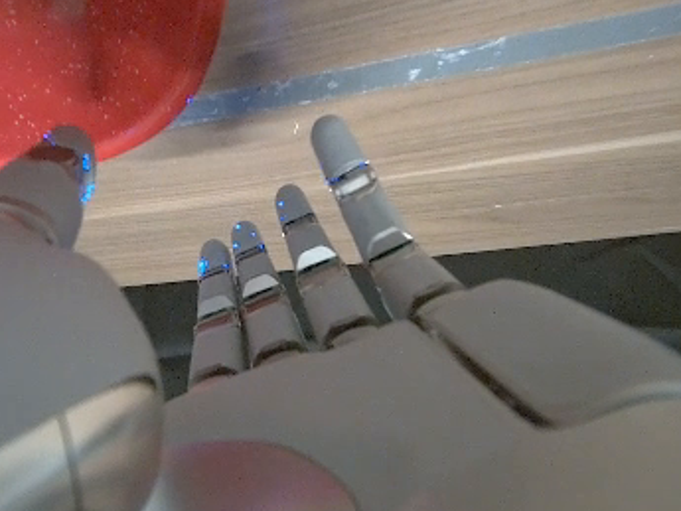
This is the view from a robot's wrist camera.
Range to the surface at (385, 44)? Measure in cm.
roughly 20.1cm
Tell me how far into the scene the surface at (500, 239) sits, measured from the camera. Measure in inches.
roughly 17.3in
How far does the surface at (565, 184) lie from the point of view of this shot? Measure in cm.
roughly 35.5cm
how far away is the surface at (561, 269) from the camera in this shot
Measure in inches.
roughly 18.2in
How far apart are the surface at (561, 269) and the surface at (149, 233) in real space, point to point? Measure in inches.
roughly 14.4in
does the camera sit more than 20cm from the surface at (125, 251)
yes
